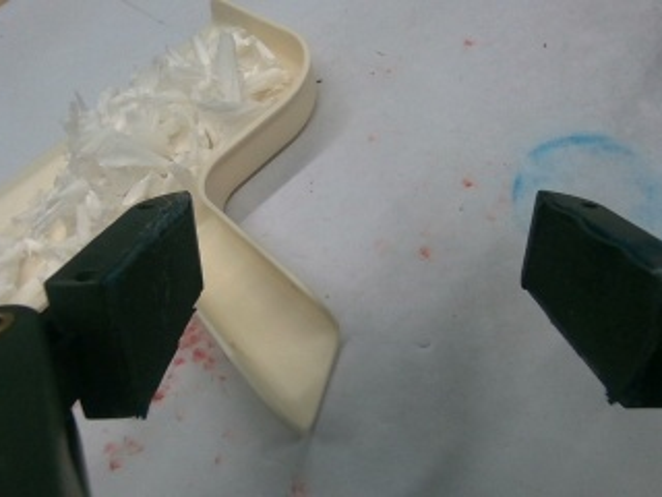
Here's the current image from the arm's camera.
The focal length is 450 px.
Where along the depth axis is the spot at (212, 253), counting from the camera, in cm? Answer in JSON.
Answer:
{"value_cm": 16.1}
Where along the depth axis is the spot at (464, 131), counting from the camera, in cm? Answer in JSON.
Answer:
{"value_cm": 16.1}
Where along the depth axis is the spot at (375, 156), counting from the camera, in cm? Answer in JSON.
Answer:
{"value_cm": 16.5}
